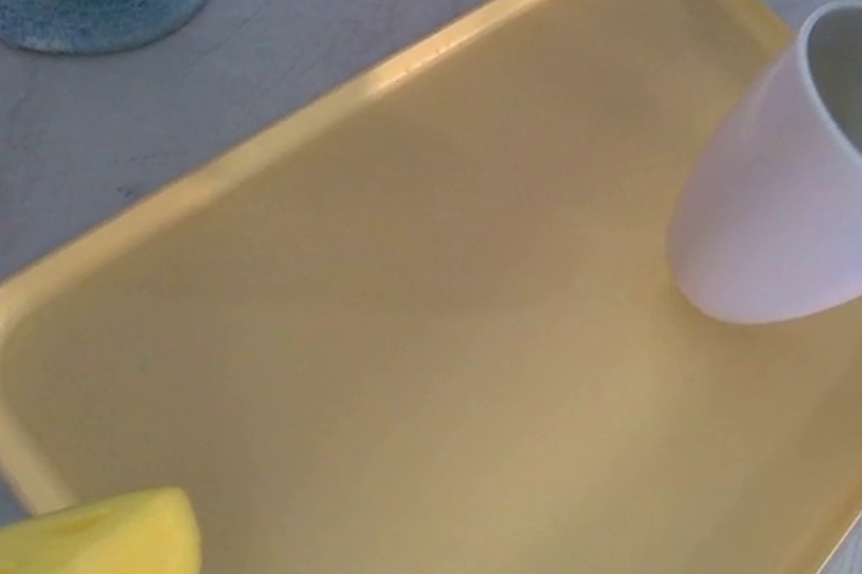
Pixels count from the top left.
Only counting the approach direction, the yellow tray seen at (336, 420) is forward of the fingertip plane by 5.2 inches.
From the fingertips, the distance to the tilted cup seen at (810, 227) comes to 5.7 inches.
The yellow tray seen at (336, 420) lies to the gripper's left.
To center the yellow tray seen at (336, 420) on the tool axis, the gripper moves 2.9 inches left and 3.5 inches down.
